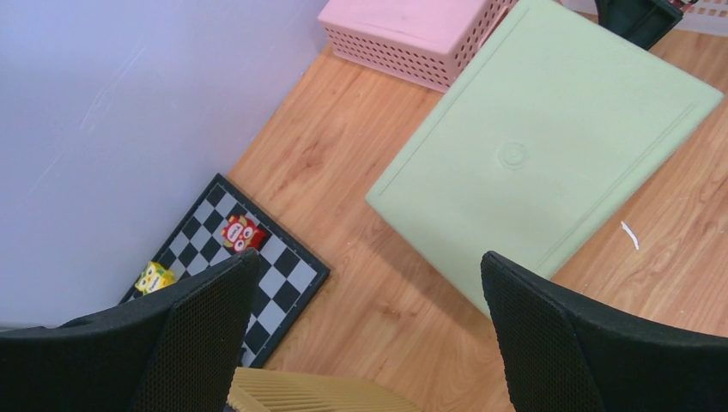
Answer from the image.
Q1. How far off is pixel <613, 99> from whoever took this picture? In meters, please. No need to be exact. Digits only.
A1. 0.30

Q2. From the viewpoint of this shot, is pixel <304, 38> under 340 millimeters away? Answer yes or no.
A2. no

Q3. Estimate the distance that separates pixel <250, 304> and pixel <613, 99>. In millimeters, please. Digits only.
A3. 322

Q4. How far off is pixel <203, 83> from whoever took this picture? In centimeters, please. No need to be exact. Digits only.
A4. 59

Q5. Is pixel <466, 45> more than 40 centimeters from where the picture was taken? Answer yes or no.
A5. yes

